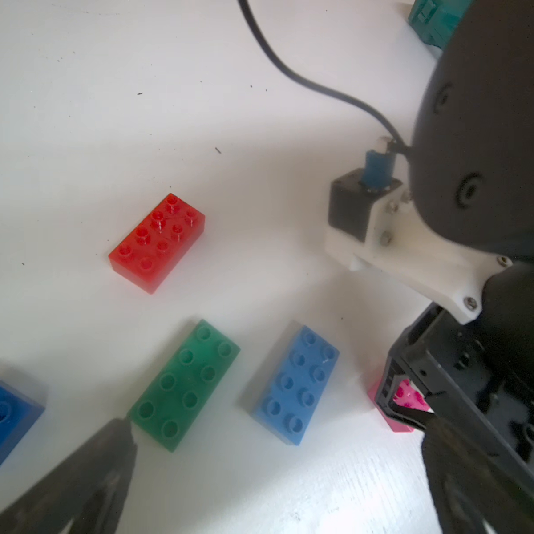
Question: open gripper how much for the green brick at column 166, row 410?
Answer: Probably around 3.0 centimeters.

